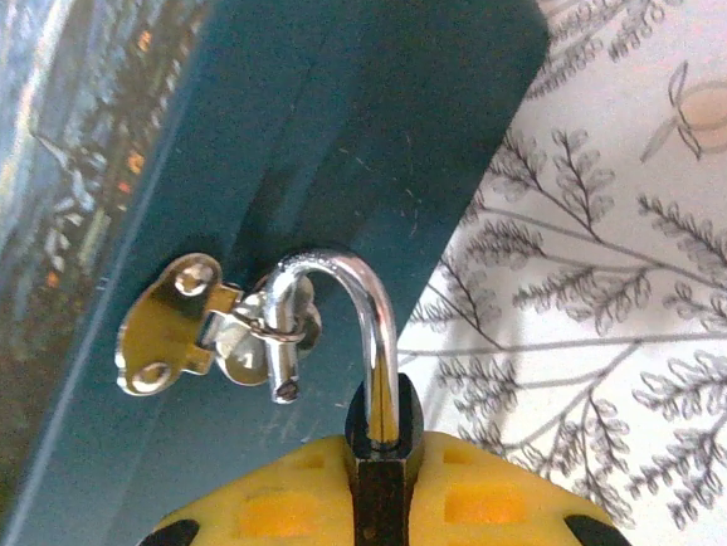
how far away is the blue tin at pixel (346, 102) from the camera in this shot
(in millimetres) 76 mm, roughly.
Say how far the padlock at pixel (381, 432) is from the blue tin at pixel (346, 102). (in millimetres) ~52 mm
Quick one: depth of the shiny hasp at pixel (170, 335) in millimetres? Roughly 71 mm from the viewpoint.
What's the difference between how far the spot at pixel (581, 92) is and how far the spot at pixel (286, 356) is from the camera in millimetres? Roughly 23 mm farther from the camera.
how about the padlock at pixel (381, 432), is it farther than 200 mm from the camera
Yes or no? No.
